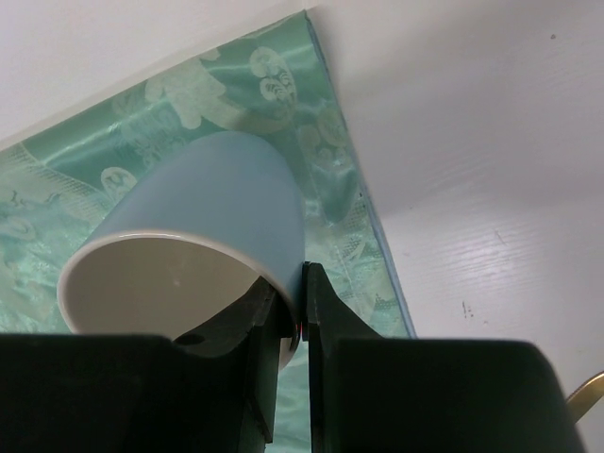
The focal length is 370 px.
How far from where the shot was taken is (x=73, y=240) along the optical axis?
0.877ft

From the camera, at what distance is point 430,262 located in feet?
0.794

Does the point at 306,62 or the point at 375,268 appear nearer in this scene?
the point at 306,62

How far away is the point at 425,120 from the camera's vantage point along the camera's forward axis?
0.212m

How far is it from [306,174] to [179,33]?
0.356 ft

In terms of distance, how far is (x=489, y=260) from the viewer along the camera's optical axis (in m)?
0.237

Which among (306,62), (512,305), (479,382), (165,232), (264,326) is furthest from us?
(512,305)

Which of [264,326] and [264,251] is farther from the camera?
[264,251]

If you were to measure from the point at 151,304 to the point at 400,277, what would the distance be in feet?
0.519

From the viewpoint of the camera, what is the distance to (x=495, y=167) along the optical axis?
0.216 metres

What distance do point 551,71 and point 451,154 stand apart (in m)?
0.065

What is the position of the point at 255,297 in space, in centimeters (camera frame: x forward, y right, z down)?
(10.4, -1.5, 2.1)

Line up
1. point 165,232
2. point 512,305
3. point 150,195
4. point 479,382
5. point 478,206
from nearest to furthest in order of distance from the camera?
point 479,382 → point 165,232 → point 150,195 → point 478,206 → point 512,305

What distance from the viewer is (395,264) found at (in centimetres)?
24.6

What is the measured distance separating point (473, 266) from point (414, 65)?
13.0 cm

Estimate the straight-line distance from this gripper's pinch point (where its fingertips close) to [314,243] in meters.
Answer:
0.096

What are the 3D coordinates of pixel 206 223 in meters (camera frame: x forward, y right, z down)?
(0.114, -0.032, 0.000)

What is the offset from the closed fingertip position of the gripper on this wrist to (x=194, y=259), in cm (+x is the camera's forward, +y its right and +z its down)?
(2.5, -4.9, -0.2)

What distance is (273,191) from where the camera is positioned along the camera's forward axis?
0.153m

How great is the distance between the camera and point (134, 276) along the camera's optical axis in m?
0.151

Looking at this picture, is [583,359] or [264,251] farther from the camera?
[583,359]

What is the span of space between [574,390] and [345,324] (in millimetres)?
272

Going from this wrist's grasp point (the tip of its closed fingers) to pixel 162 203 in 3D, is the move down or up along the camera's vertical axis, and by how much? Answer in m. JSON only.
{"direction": "up", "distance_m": 0.026}

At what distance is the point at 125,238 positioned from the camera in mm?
109

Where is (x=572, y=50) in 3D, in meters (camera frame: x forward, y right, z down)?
(0.191, 0.136, -0.090)

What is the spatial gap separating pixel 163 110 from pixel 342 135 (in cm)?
11.0

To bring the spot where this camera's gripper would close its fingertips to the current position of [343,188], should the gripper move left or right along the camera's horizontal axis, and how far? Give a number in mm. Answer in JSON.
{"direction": "right", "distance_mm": 27}
